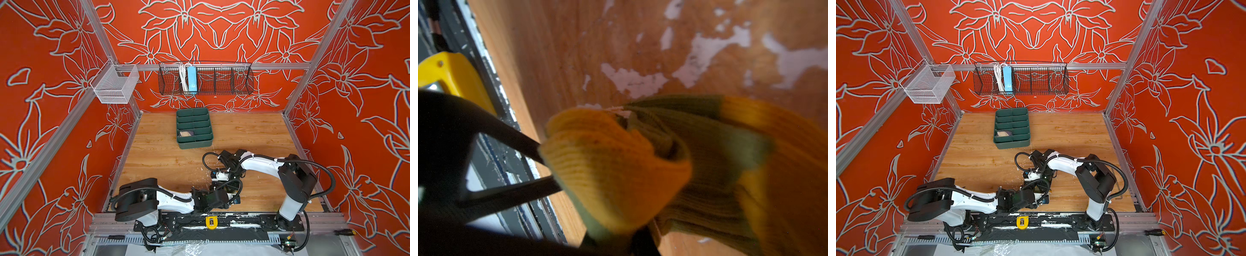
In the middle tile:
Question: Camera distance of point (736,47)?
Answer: 62 mm

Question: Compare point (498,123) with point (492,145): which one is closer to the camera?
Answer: point (498,123)

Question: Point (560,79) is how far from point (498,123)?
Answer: 44 mm

